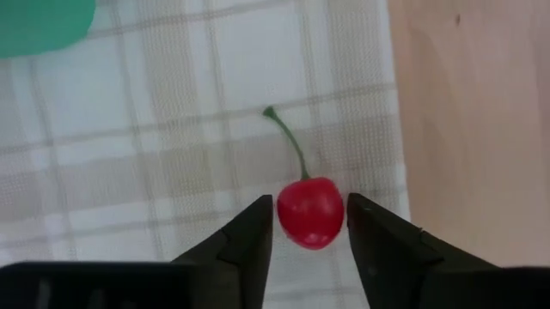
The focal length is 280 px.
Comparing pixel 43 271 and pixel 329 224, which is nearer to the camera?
pixel 43 271

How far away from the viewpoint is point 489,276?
0.040m

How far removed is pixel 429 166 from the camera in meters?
0.109

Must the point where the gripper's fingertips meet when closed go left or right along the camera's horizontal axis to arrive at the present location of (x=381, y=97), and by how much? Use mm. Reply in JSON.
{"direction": "right", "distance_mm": 29}

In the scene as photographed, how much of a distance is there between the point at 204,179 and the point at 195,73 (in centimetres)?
4.2

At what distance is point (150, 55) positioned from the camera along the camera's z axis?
0.109 meters

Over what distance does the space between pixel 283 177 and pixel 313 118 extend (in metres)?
0.026

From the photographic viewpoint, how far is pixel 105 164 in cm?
11.2

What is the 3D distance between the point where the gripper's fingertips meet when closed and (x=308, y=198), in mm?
16

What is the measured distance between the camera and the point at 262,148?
10.9cm

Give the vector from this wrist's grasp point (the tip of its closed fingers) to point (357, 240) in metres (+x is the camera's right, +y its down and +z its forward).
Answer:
(0.015, 0.007, -0.022)

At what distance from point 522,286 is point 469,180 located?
8.9cm

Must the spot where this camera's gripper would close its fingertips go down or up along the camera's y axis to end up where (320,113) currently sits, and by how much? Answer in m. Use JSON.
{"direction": "up", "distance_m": 0.036}

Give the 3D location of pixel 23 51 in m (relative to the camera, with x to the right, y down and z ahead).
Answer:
(-0.097, -0.041, 0.105)

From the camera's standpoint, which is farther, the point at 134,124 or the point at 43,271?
the point at 134,124

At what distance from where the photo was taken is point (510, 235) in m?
0.114

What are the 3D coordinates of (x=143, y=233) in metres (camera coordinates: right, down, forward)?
(-0.055, 0.031, 0.113)

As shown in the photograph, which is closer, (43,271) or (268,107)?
(43,271)

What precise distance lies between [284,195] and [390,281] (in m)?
0.044

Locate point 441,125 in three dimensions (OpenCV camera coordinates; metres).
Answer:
(0.064, -0.012, 0.108)

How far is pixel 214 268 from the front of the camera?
5.3 cm

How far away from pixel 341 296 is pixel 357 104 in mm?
77

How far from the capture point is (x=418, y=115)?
0.107 m

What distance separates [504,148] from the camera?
111mm
